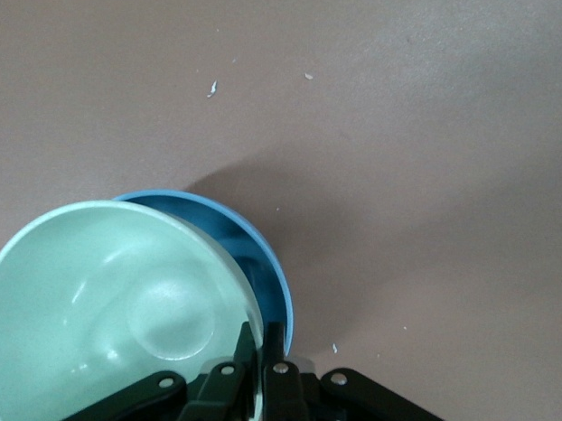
lens-to-green bowl at pixel (121, 303) distance	196 mm
point (295, 143) camera range	213 mm
distance the blue bowl at pixel (257, 258) to point (79, 369)	111 mm
point (64, 88) depth (from camera)	223 mm
estimated 3D distance, the green bowl at pixel (121, 303) to point (64, 88)	141 mm
estimated depth of point (330, 62)	204 mm
distance from camera to the blue bowl at pixel (257, 258)	212 mm
